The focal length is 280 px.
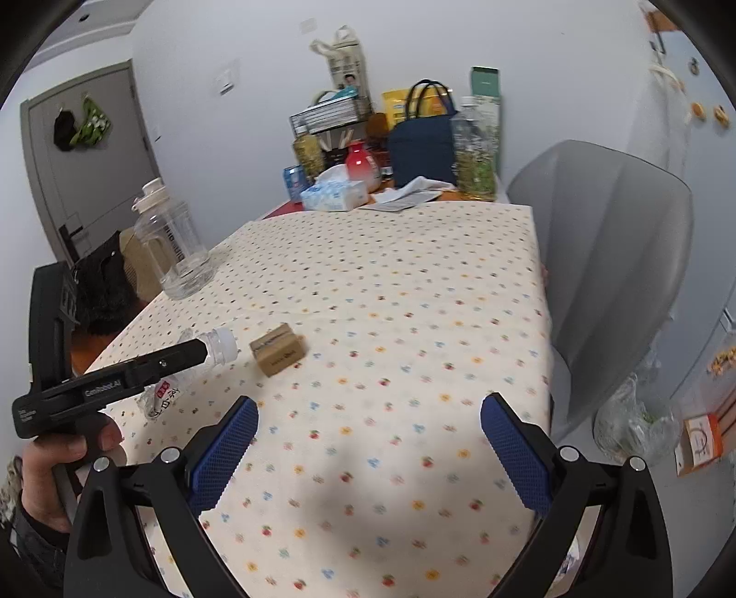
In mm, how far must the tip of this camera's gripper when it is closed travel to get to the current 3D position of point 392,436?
85

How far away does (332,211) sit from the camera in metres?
0.611

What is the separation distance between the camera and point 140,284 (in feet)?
1.922

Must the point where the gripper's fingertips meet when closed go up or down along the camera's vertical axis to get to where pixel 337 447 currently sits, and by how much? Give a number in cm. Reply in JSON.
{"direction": "down", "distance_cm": 6.2}

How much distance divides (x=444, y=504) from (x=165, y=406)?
0.210 meters

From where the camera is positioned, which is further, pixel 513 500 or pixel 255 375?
pixel 255 375

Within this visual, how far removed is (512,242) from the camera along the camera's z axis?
37.9cm

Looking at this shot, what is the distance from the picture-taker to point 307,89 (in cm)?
81.6

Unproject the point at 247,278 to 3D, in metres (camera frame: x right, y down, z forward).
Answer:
(-0.202, -0.062, 0.443)

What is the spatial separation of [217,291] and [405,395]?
37.5 centimetres

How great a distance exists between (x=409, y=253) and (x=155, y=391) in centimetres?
35.6

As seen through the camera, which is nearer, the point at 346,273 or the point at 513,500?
the point at 513,500

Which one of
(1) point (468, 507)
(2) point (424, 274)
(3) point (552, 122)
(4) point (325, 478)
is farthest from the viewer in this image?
(3) point (552, 122)

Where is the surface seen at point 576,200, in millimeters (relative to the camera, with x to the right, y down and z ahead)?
(442, -245, 443)

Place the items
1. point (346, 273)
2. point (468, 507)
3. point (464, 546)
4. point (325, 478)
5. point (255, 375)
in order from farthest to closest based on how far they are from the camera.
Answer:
1. point (346, 273)
2. point (255, 375)
3. point (325, 478)
4. point (468, 507)
5. point (464, 546)

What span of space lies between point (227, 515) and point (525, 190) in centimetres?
74.6

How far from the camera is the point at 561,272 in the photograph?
519 millimetres

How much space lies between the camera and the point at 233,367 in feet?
0.926

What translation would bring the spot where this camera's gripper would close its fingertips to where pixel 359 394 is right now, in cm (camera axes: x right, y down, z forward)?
(-0.9, 3.0, 10.1)

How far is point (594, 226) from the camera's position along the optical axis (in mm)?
415

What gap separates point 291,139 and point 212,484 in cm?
123.6

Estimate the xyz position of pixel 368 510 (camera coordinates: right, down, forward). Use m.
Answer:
(0.000, 0.128, 0.153)

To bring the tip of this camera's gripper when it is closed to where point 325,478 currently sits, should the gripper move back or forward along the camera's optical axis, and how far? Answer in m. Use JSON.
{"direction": "forward", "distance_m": 0.047}

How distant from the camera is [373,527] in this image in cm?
14.3

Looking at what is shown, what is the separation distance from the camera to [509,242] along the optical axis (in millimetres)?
381

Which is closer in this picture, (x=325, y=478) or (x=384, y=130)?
(x=325, y=478)

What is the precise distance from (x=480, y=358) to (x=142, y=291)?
0.798 m
